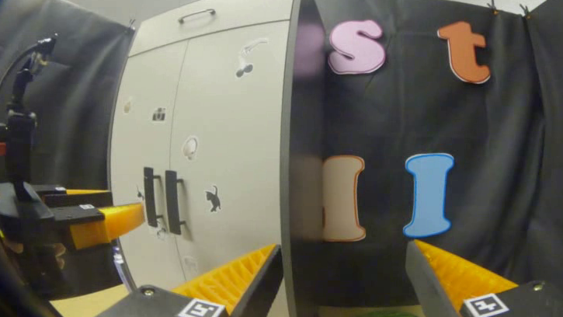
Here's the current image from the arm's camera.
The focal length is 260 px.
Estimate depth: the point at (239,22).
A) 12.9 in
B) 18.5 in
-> B
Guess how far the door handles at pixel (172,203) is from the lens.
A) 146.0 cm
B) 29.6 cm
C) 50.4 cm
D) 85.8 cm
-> C
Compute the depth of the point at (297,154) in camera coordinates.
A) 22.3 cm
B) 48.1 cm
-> B
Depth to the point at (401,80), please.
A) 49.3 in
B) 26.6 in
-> B
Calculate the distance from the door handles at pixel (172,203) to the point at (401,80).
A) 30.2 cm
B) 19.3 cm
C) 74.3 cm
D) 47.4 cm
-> C
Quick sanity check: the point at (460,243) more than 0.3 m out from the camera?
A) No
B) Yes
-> B
